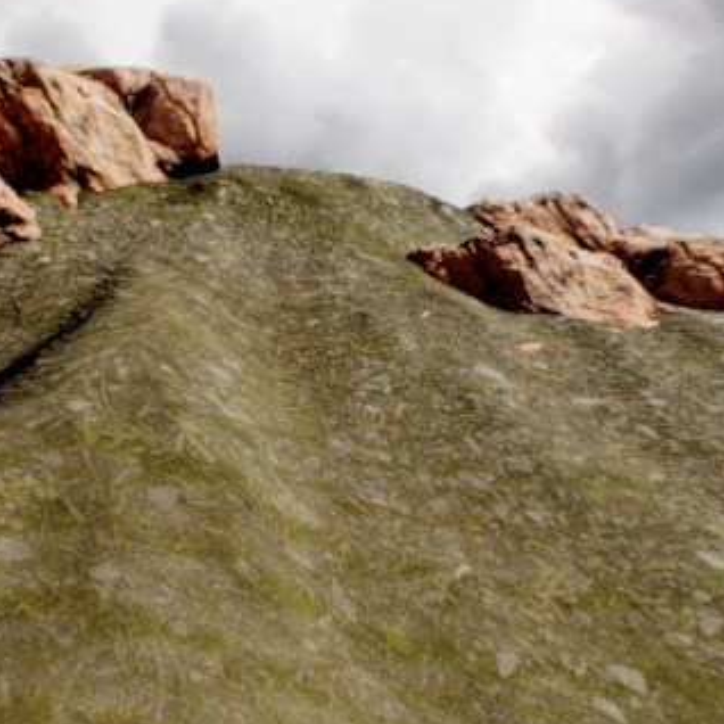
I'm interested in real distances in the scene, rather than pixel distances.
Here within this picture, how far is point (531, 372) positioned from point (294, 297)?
15585mm

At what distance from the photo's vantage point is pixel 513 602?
2285 cm

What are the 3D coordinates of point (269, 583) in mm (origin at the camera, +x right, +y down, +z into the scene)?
(-2571, 6155, 20107)

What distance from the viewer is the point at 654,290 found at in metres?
53.5

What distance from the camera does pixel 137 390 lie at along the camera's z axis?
25.9 m

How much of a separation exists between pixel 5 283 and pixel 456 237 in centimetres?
3907

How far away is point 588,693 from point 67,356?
2269 centimetres

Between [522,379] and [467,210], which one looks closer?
[522,379]

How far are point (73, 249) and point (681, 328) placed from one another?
40.3m

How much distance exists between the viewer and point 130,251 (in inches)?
1906

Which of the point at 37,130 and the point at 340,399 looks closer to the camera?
the point at 340,399

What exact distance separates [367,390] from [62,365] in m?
13.7

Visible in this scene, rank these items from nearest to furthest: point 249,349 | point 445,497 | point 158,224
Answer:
point 445,497
point 249,349
point 158,224

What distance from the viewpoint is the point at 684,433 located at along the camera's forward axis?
34.2 metres

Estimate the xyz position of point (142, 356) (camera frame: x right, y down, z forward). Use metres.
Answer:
(-8.54, -0.22, 28.13)

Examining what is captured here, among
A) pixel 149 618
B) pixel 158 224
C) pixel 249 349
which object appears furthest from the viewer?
pixel 158 224

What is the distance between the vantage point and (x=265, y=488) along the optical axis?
24.0 m

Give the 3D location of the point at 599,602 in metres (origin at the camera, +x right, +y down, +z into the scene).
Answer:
(7.60, 7.69, 23.38)

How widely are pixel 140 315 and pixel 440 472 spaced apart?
15.2m

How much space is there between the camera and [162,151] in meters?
65.3

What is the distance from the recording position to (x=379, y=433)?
103ft

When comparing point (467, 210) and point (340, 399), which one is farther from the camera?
point (467, 210)

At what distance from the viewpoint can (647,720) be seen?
19.3 meters
